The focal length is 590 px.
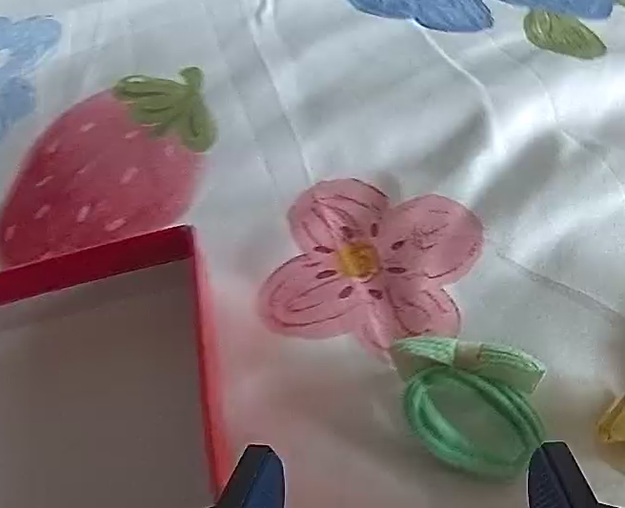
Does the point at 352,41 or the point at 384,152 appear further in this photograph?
the point at 352,41

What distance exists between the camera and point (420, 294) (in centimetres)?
20.2

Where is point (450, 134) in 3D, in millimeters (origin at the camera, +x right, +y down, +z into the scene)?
(57, -51, 242)

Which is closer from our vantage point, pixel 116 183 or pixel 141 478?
pixel 141 478

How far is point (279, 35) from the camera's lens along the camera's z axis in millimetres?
293

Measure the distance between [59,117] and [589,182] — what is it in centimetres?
25.3

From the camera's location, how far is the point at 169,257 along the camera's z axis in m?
0.20

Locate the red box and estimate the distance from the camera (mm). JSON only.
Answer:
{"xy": [205, 360], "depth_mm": 168}

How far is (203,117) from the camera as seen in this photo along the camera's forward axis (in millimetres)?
258

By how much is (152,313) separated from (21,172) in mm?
124

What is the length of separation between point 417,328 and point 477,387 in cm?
3.6

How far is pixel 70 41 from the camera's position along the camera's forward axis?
0.30m

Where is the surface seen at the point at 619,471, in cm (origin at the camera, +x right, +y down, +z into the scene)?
(9.3, 6.6, 15.4)

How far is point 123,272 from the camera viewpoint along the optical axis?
0.21 metres

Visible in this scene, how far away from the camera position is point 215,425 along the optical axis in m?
0.16

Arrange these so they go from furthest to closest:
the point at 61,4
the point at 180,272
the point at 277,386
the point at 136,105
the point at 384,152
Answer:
the point at 61,4
the point at 136,105
the point at 384,152
the point at 180,272
the point at 277,386

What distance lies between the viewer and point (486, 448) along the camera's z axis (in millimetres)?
160

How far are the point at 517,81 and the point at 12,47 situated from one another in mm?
277
